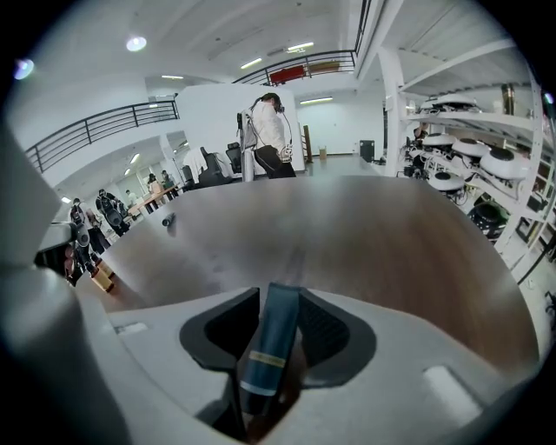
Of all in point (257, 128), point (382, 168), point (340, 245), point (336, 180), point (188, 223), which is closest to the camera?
point (340, 245)

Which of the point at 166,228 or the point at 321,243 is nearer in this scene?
the point at 321,243

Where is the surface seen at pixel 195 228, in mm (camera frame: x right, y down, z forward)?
(-201, 11, 285)

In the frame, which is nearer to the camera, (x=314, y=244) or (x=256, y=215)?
(x=314, y=244)

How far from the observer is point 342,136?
13.366 ft

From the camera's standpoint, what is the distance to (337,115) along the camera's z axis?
12.059 feet

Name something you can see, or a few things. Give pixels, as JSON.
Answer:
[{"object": "blue bottle", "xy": [268, 352]}]

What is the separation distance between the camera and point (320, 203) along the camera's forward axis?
10.45 inches

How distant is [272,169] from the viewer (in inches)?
46.31

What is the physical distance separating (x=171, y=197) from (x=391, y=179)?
262.5 centimetres

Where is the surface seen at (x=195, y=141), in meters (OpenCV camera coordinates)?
(-2.701, -2.676, 3.410)

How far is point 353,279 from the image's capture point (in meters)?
0.12

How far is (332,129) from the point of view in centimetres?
403.3

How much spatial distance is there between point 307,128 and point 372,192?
4474 mm

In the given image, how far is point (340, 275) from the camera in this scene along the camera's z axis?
129 mm

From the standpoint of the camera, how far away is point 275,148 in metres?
1.09

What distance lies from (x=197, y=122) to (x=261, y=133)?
378.6 cm

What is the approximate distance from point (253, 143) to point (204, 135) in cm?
349.4
